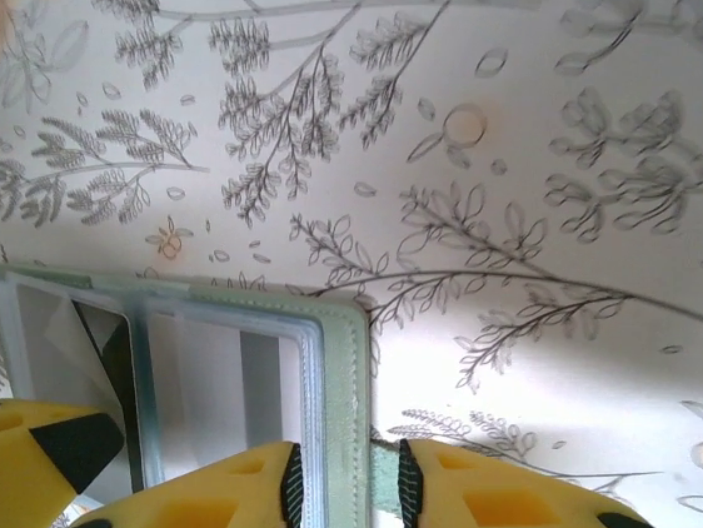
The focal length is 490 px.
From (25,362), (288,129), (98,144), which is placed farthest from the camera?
(25,362)

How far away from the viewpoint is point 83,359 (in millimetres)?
172

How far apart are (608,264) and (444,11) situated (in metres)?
0.06

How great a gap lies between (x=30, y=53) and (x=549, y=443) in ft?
0.64

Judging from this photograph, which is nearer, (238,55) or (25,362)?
(238,55)

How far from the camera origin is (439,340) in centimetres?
12.3

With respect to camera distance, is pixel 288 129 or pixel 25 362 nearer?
pixel 288 129

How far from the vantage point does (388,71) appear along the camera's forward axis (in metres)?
0.11

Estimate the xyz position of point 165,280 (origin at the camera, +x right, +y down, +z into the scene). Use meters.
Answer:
(-0.060, 0.005, 0.157)

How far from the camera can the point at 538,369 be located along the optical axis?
11.5 centimetres

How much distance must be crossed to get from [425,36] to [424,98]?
1.3cm

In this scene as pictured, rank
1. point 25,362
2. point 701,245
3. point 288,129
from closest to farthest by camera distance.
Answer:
point 701,245 < point 288,129 < point 25,362

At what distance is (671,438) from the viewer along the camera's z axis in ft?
0.35

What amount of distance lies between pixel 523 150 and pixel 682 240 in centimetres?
3.6

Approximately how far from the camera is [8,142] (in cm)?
17.2

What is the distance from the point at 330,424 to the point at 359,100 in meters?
0.09

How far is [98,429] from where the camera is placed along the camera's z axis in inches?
5.99

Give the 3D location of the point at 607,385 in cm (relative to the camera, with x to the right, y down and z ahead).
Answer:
(5.8, 2.8, 11.0)

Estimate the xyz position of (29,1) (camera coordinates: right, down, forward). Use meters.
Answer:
(-0.101, -0.082, 0.152)

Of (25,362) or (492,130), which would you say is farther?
(25,362)

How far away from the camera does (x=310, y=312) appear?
5.28 inches

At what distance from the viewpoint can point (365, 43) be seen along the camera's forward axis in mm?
114

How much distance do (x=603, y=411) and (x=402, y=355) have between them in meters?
0.05
